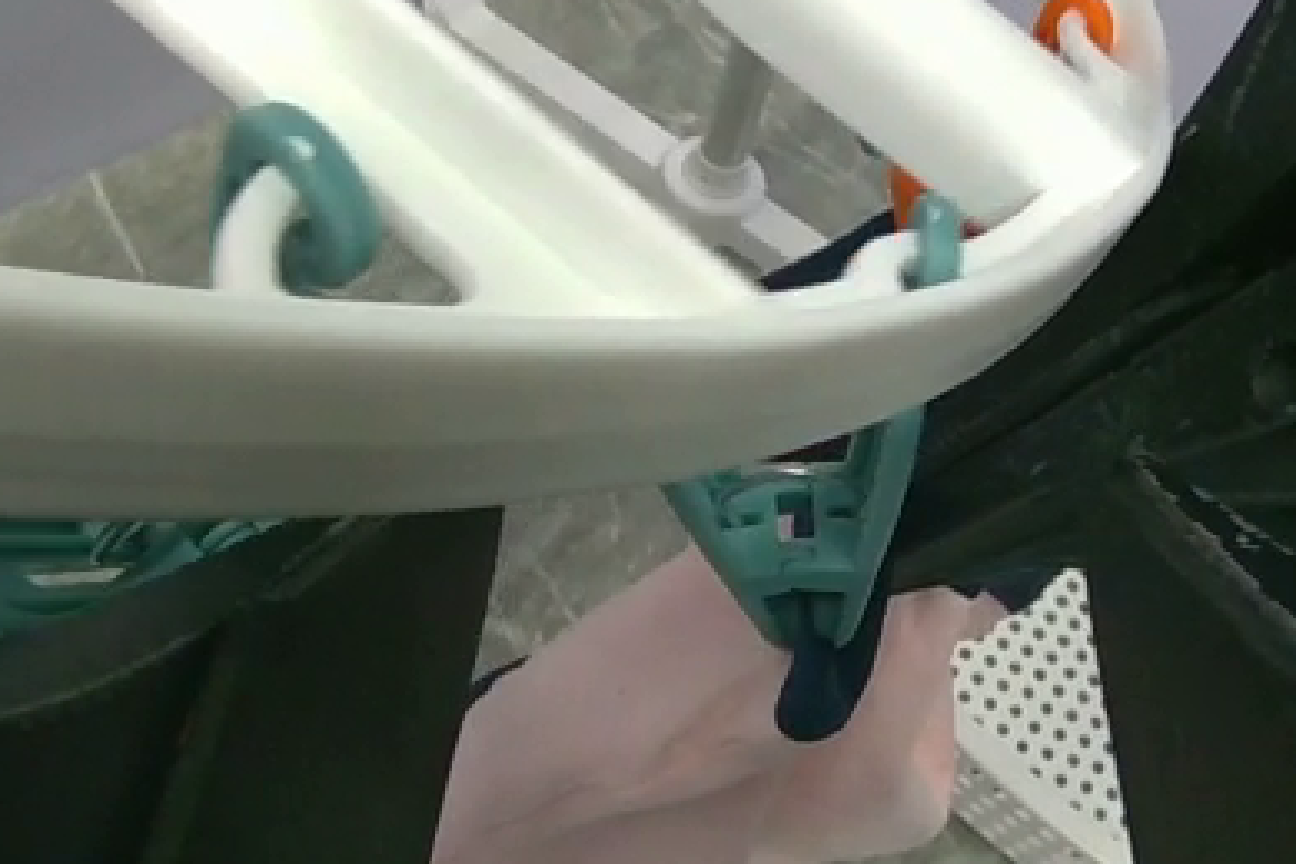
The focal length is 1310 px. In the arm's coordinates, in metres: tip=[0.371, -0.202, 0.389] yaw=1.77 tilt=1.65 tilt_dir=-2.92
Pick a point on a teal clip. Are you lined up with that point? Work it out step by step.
Teal clip: pixel (799, 536)
Going straight down, the gripper lands at: (631, 777)
Offset right in the image ~ 0.008 m
Offset up in the image ~ 0.006 m
Image right, in the arm's axes = (cos(yaw), sin(yaw)) = (cos(1.77), sin(1.77)) = (-0.198, 0.980)
Image up, in the arm's axes = (-sin(yaw), cos(yaw)) = (-0.980, -0.198)
Move = offset right * image right + offset up * image up = 0.008 * (-0.198, 0.980) + 0.006 * (-0.980, -0.198) = (-0.007, 0.007) m
Goal = tip + move = (0.371, -0.202) + (-0.007, 0.007) = (0.364, -0.195) m
Distance to move = sqrt((-0.007)**2 + 0.007**2) = 0.010 m
Lined up (within 0.02 m)? 0.010 < 0.02, so yes
